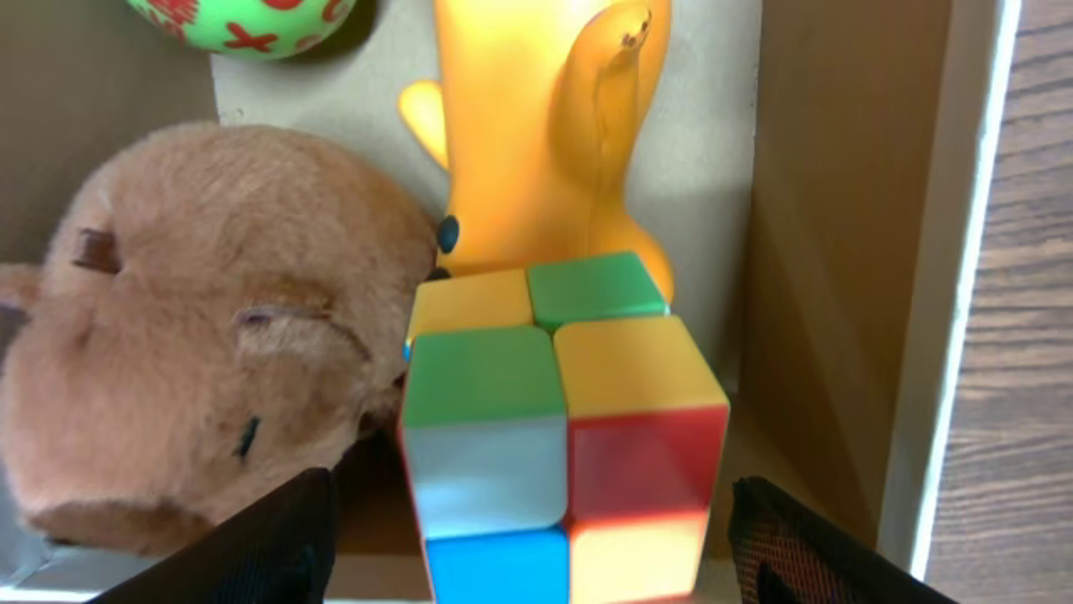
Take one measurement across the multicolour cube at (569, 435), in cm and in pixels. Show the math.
Actual size ~ 4.8 cm
Endpoints: (405, 459), (727, 413)
Size in the image = sqrt((727 - 405)**2 + (459 - 413)**2) = 325 px
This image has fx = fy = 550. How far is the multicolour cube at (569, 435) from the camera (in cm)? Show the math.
Distance = focal length * actual size / size in the image = 550 * 4.8 / 325 = 8.1 cm
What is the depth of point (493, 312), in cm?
10.2
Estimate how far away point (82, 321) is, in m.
0.098
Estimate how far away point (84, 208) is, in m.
0.103
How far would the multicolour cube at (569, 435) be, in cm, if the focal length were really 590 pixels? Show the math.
Distance = focal length * actual size / size in the image = 590 * 4.8 / 325 = 8.7 cm
